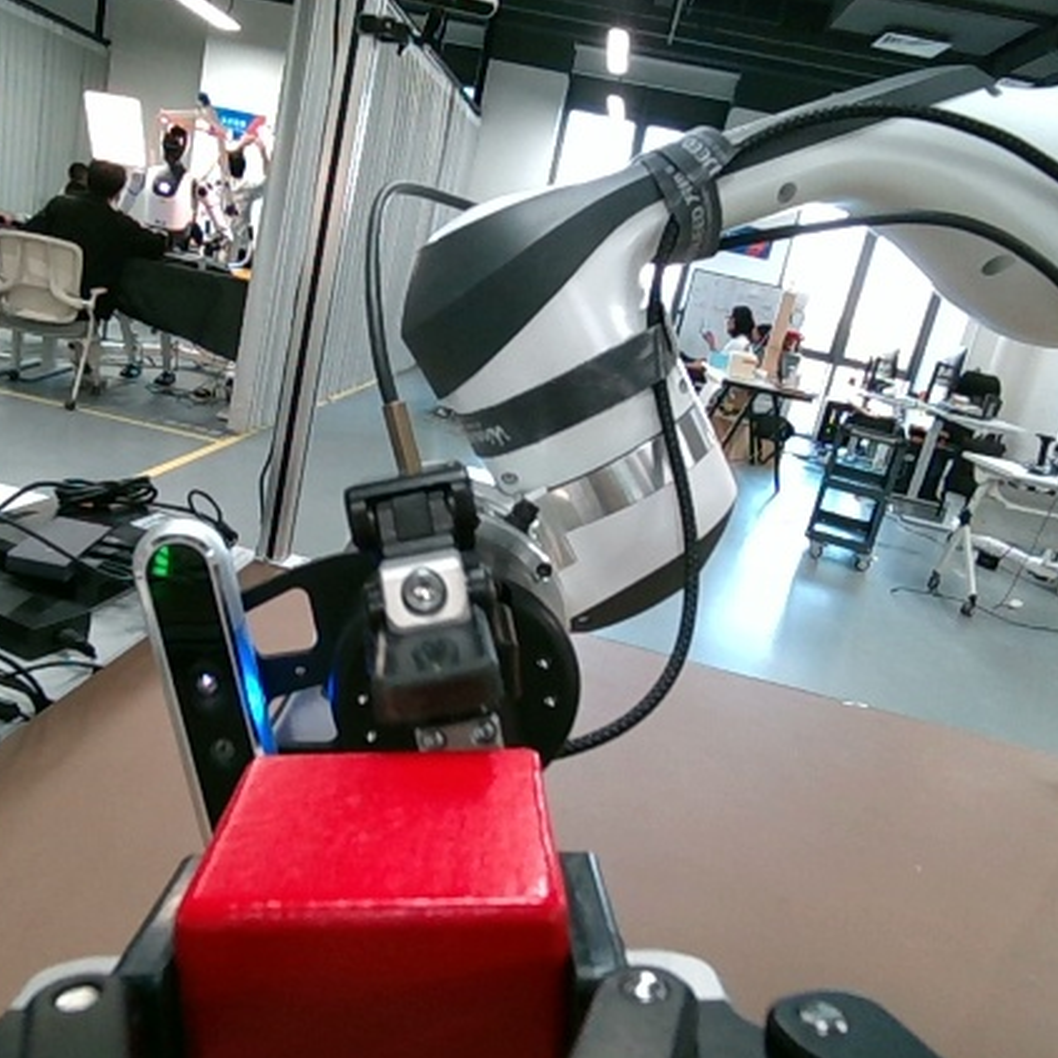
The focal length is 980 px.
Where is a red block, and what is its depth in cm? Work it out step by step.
Position in the image: (374, 951)
Endpoints: (176, 938), (567, 938)
Size in the image = 567 - 176 = 391 px
Physical size ≈ 4.9 cm
Depth = focal length × physical size / size in the image = 980 × 4.9 / 391 = 12.3 cm
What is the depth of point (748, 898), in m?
0.84
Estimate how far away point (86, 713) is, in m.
0.90
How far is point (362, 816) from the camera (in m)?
0.14
